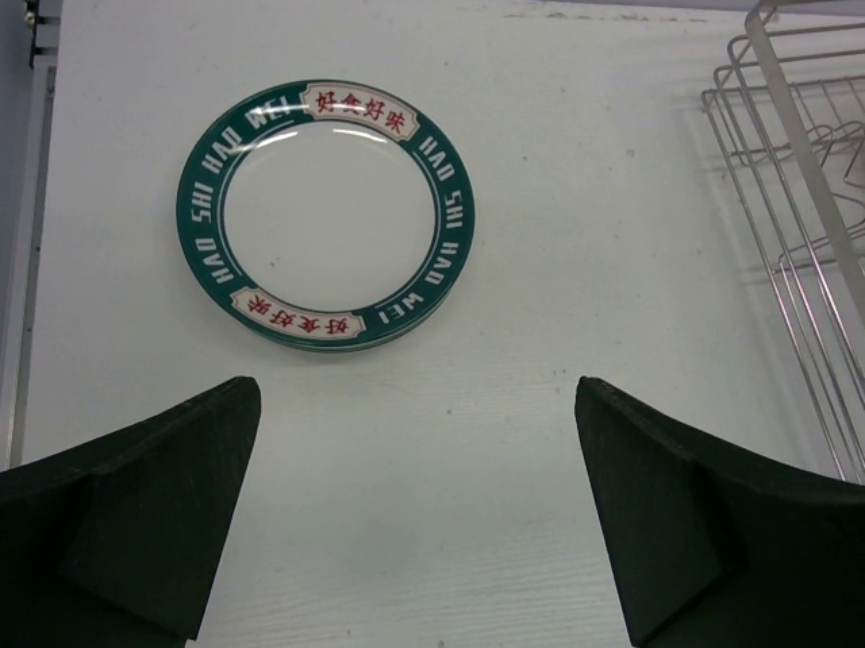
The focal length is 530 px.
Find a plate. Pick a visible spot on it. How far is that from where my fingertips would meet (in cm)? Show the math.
Where the fingertips would meet: pixel (415, 389), depth ~ 14.9 cm
Plate: pixel (326, 201), depth ~ 39.0 cm
Forward = object depth - fingertip depth = 39.0 - 14.9 = 24.1 cm
Right of the fingertips ~ -7.5 cm
Down from the fingertips ~ -11.2 cm
Total distance = sqrt(forward**2 + right**2 + down**2) = sqrt(24.1**2 + (-7.5)**2 + (-11.2)**2) = 27.6 cm
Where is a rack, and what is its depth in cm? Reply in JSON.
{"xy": [785, 104], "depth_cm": 35.2}
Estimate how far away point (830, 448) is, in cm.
41.3
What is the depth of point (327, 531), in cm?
35.1
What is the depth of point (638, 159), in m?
0.46
